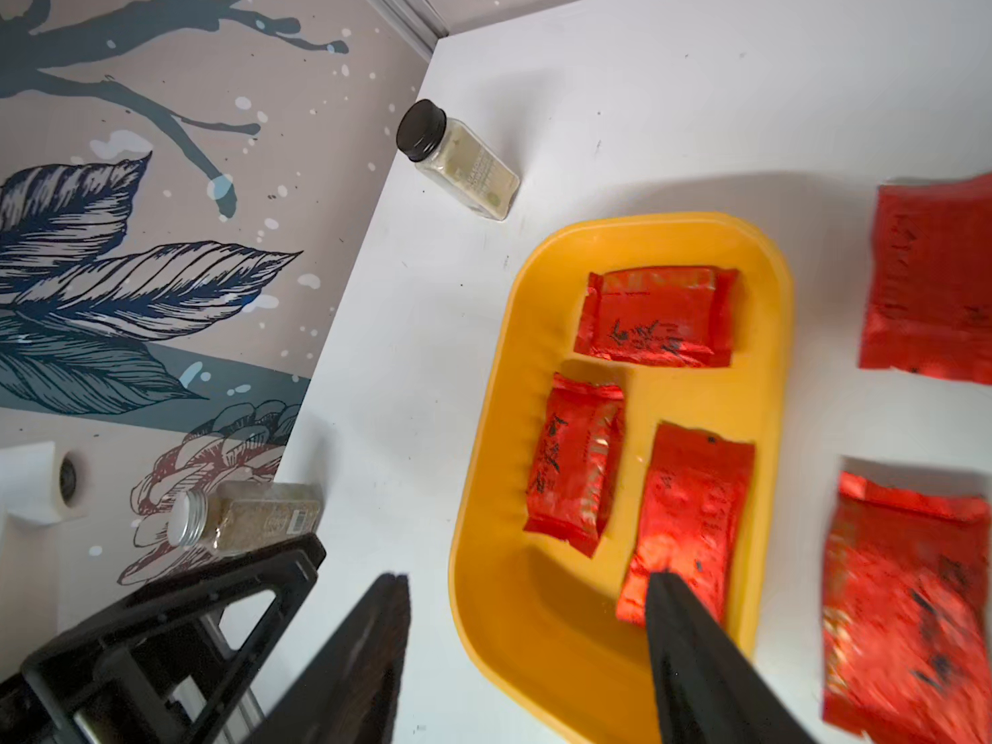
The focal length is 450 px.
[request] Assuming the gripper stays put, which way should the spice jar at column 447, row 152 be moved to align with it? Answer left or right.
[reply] right
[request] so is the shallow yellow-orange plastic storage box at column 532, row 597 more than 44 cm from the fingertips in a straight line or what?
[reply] no
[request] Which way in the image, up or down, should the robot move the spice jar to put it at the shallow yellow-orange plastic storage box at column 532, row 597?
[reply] down
